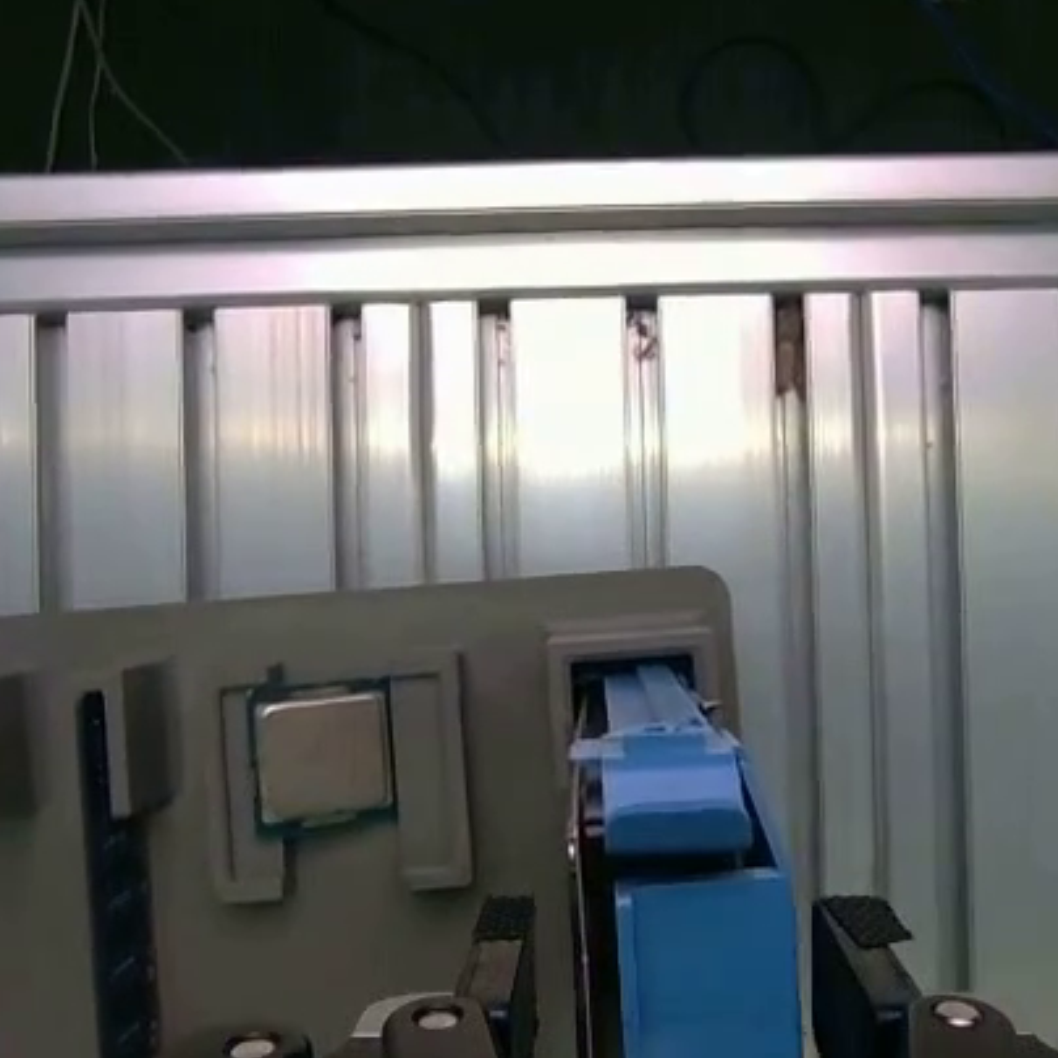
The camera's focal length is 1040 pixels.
Give me the range from the camera to the grey holder at (x=72, y=658). Answer in centimeters. 26.7 centimeters
Estimate the square silver CPU chip at (x=320, y=758)'s real width, not how big it looks in the image. Answer in centimeters. 3.2 centimeters
What's the depth of the square silver CPU chip at (x=320, y=758) in this frame (centimeters)? 25.9 centimeters
